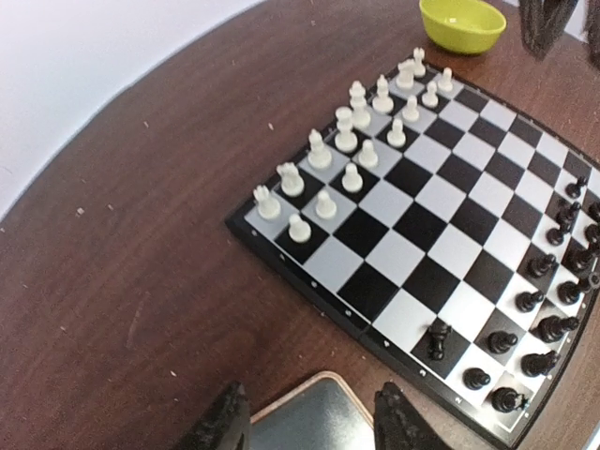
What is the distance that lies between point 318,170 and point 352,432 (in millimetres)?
204

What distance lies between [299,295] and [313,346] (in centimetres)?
4.0

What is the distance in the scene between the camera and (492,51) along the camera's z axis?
0.330 meters

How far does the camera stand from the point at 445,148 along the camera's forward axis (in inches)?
9.91

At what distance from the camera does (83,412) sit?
0.213 metres

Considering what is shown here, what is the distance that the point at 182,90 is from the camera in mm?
376

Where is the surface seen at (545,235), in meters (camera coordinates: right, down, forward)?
(0.189, 0.002, 0.204)

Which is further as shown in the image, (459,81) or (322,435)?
(459,81)

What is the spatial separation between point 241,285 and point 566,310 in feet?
0.841

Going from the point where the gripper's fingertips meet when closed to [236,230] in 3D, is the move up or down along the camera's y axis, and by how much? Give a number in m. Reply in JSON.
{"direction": "up", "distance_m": 0.056}

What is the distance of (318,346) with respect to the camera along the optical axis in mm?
217

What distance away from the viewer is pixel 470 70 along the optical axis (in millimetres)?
315

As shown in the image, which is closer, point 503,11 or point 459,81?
point 459,81

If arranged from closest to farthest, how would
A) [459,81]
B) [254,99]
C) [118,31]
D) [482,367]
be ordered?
1. [482,367]
2. [459,81]
3. [254,99]
4. [118,31]

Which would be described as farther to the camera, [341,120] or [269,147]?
[269,147]

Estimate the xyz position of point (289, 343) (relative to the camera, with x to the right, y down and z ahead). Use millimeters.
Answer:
(-14, 80, 221)

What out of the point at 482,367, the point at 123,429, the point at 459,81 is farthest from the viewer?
the point at 459,81

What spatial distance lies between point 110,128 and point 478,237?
1.526 feet

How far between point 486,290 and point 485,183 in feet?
0.298

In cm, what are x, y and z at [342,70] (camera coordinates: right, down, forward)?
(4.1, -19.2, 33.9)

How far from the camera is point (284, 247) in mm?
235

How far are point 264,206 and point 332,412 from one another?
0.159 metres

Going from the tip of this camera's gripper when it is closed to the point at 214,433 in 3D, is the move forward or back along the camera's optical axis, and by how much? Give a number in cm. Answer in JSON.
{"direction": "back", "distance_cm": 3.0}

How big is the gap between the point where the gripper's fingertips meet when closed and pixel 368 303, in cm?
12.2

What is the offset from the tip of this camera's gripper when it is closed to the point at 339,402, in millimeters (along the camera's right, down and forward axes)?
(21, 63, 102)

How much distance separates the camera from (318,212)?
238 mm

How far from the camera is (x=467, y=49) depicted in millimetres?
304
